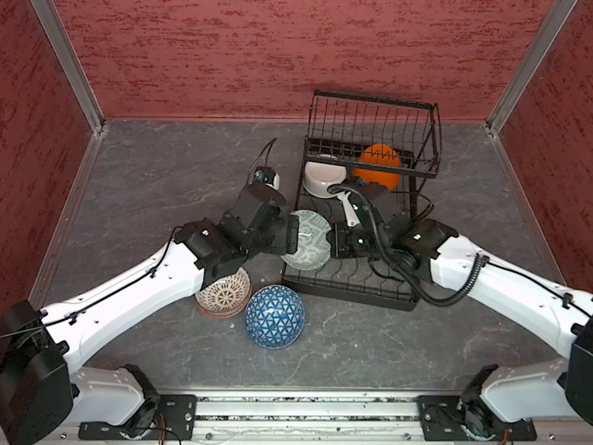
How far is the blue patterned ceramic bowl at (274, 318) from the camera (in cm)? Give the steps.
Endpoints: (252, 340), (296, 296)
Actual size ≈ 11.9 cm
Apparent size = √((296 - 252)² + (340 - 296)²) = 62 px
Focal length ≈ 420 px
Distance from the camera = focal length × actual size / apparent size = 420 × 11.9 / 62 = 80.6 cm
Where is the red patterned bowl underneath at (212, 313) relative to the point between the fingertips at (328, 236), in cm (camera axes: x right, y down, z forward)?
-22.8, 14.4, -3.2
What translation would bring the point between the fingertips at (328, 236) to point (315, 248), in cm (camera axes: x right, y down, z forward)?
-2.4, 2.8, 1.8
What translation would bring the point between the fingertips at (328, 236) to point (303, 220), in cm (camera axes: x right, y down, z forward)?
-4.8, -3.0, 2.0
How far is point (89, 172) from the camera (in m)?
1.145
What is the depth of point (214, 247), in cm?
55.5
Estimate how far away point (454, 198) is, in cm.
108.3
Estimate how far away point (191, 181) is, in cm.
110.4
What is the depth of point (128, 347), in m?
0.833
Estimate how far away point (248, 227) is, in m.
0.599
